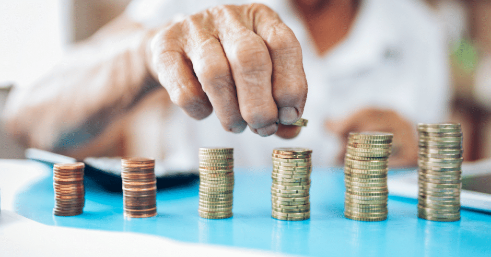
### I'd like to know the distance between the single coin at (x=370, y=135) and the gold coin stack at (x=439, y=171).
0.043 metres or so.

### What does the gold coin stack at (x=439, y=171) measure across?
Probably around 0.023 metres.

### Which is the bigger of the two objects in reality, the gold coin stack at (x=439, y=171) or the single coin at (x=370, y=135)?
I'd go with the gold coin stack.

